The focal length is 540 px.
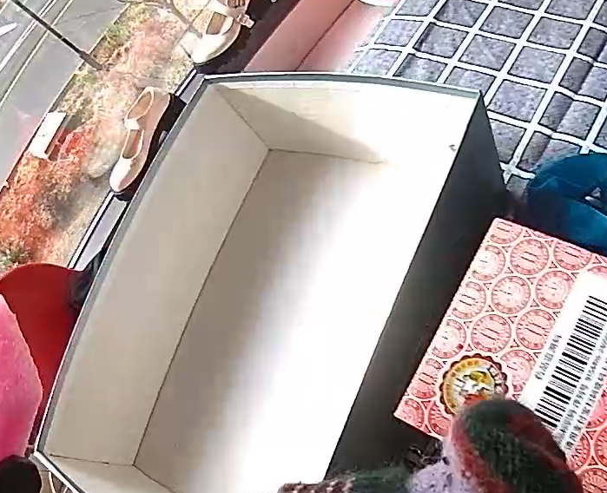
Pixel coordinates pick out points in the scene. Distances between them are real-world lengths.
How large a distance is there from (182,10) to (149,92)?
261 mm

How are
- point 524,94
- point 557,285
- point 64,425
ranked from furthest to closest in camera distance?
point 524,94
point 64,425
point 557,285

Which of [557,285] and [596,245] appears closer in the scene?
[557,285]

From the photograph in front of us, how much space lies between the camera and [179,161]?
1.220 feet

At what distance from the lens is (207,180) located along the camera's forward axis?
15.74 inches

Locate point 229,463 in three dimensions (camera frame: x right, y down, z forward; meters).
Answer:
(-0.055, 0.146, 0.345)

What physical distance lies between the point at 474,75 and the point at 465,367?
30.1 centimetres

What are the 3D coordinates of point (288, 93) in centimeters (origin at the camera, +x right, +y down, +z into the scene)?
(-1.3, -10.4, 35.4)

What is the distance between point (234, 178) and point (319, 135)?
0.252 ft

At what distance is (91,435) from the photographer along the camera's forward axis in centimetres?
34.3

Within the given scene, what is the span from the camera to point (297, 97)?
356 millimetres

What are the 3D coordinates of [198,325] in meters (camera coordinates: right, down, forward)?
(-0.082, 0.059, 0.407)

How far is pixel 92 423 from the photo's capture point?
13.51 inches

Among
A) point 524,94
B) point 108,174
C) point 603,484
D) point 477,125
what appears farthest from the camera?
point 108,174

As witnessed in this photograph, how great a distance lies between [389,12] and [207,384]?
0.361 metres

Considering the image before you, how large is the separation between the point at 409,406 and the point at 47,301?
728 mm

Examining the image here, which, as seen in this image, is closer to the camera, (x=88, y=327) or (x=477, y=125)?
(x=477, y=125)

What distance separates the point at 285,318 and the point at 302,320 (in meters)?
0.014

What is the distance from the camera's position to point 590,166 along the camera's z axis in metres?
0.280

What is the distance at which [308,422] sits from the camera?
0.331 metres

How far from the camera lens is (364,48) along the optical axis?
0.459 m

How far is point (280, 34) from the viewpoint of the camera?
1.264 meters

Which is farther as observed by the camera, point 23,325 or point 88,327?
point 23,325
